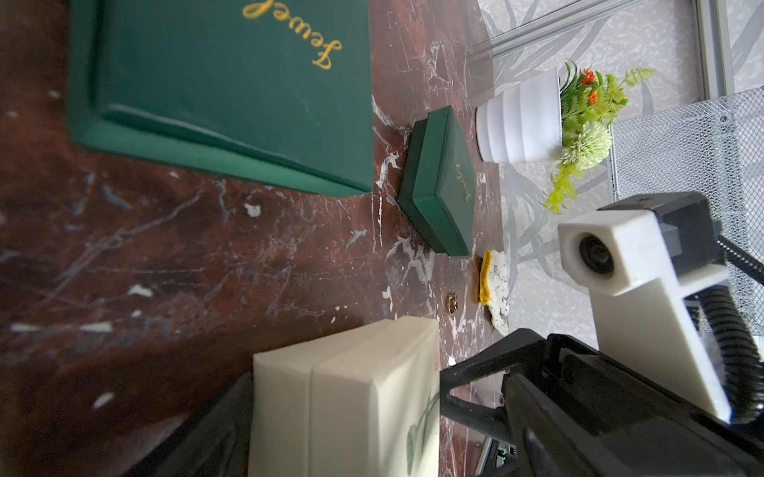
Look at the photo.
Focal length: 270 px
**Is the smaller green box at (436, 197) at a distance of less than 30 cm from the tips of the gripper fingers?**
yes

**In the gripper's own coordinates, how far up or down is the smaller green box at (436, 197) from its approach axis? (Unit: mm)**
up 29

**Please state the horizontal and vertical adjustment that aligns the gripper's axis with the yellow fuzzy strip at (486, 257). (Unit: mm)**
right 165; down 125

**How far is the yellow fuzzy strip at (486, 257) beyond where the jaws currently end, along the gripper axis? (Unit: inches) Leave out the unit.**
11.6

